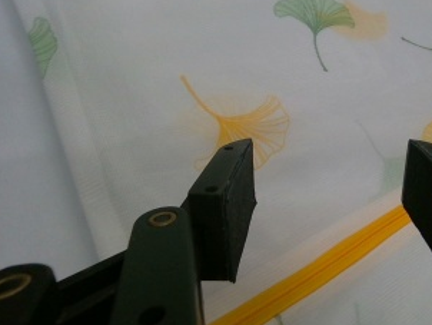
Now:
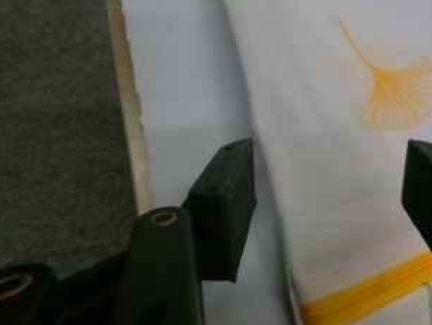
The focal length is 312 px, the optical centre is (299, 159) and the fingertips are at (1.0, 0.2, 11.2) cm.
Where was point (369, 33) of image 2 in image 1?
[218, 81]
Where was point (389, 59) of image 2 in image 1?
[235, 105]
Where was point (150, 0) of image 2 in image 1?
out of view
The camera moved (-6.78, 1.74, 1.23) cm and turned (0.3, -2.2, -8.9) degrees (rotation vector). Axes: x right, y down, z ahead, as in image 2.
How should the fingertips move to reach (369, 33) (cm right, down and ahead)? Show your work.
Same point in image 1: (218, 81)
Lens distortion: small
Without the rotation = (218, 81) rotated by (-0.3, 2.2, 8.9) degrees = (243, 73)
Shift in x = 243 − 369 = -126 px
Pixels from centre = 243 − 299 = -56 px
Depth = (focal length × move right − pixels from centre × move ahead) / shift = (312 × (-6.78) − (-56) × 1.23) / (-126) = (-2115.36 − (-68.88)) / (-126) = -2046.48 / (-126) = 16.2 cm
Right of the camera = (x − centre x) × depth / focal length = (369 − 299) × 16.2 / 312 = 3.6 cm
Down from the camera = (y − centre y) × depth / focal length = (33 − 159) × 16.2 / 312 = -6.5 cm
From the fingertips = (right, down, depth) − fingertips = (3.6, -6.5, 16.2) − (1.0, 0.2, 11.2) = (2.6, -6.7, 5.0) cm
Between the fingers? no
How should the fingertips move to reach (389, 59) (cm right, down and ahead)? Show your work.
Same point in image 1: (235, 105)
Lens distortion: small
Without the rotation = (235, 105) rotated by (-0.3, 2.2, 8.9) degrees = (256, 99)
Shift in x = 256 − 389 = -133 px
Pixels from centre = 256 − 299 = -43 px
Depth = (focal length × move right − pixels from centre × move ahead) / shift = (312 × (-6.78) − (-43) × 1.23) / (-133) = (-2115.36 − (-52.89)) / (-133) = -2062.47 / (-133) = 15.5 cm
Right of the camera = (x − centre x) × depth / focal length = (389 − 299) × 15.5 / 312 = 4.5 cm
Down from the camera = (y − centre y) × depth / focal length = (59 − 159) × 15.5 / 312 = -5.0 cm
From the fingertips = (right, down, depth) − fingertips = (4.5, -5.0, 15.5) − (1.0, 0.2, 11.2) = (3.5, -5.2, 4.3) cm
Between the fingers? no
